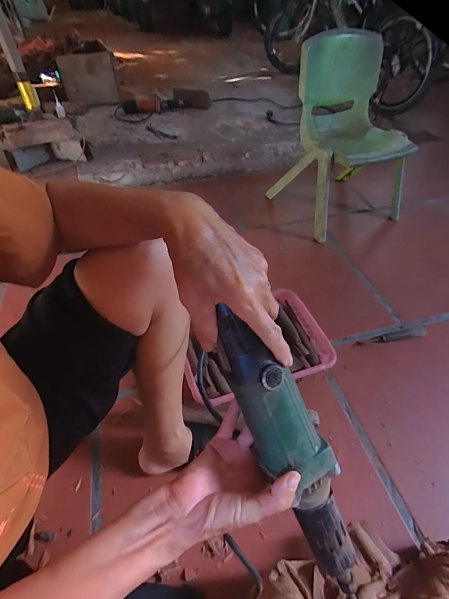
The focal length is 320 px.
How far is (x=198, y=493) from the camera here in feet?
0.983

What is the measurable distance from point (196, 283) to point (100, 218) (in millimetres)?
124

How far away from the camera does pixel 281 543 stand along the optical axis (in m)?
0.521

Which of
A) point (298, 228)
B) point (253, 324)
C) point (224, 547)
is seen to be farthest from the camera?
point (298, 228)

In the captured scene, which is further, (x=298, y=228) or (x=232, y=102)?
(x=232, y=102)

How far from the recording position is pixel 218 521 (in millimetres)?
280

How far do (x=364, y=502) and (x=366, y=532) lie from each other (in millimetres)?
95

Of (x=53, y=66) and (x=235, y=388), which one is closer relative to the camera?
(x=235, y=388)

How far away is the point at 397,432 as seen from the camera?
0.654 m

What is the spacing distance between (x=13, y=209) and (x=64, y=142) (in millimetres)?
1206

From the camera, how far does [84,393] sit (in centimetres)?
39.2

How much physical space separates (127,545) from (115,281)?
0.803 feet

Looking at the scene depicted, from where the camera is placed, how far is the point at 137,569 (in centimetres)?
26.7

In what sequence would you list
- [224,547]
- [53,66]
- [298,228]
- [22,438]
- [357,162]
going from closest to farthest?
[22,438] → [224,547] → [357,162] → [298,228] → [53,66]

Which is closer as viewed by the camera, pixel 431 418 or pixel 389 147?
pixel 431 418

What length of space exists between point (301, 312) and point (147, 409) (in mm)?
436

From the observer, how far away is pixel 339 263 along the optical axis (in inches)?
39.98

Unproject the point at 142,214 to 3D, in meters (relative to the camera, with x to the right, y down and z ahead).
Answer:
(-0.071, -0.073, 0.273)

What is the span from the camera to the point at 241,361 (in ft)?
0.926

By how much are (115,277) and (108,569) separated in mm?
260

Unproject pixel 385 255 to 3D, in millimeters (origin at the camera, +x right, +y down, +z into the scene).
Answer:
(544, -147, 1067)

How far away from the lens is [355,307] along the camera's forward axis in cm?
92.6

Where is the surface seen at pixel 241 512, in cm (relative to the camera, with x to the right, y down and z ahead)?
(1.5, 19.0, 28.2)
